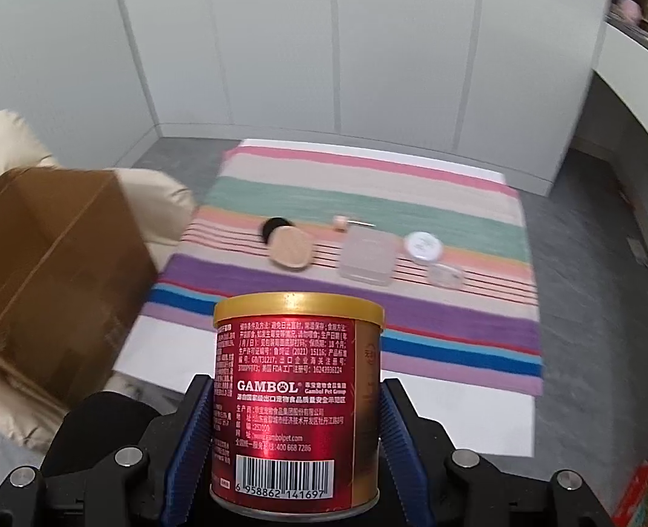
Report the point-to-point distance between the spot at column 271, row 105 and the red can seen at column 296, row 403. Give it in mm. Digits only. 1502
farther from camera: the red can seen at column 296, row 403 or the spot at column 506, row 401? spot at column 506, row 401
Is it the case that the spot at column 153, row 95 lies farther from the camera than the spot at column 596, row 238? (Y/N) Y
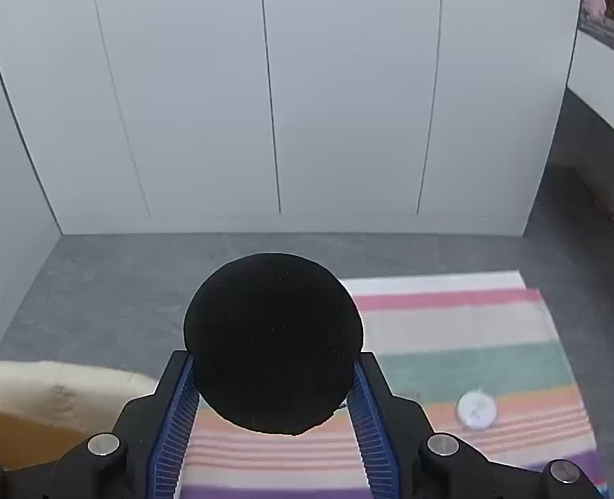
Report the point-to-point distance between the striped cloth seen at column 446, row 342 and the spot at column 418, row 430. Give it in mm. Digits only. 561
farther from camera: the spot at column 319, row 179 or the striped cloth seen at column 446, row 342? spot at column 319, row 179
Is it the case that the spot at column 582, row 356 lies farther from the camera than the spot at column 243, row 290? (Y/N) Y
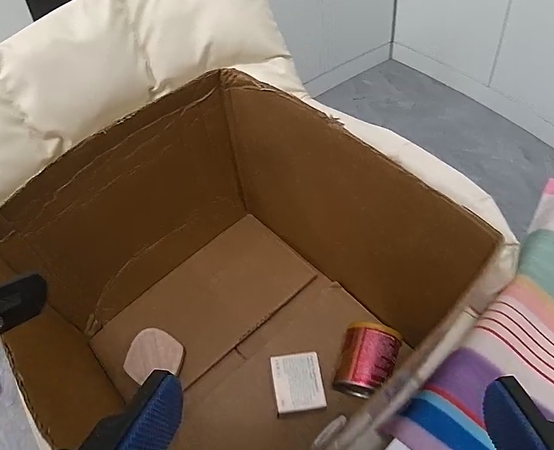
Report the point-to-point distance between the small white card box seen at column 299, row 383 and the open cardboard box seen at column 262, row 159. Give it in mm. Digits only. 220
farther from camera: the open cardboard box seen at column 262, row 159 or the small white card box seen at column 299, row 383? open cardboard box
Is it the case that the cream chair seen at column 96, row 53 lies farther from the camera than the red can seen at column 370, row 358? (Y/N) Y
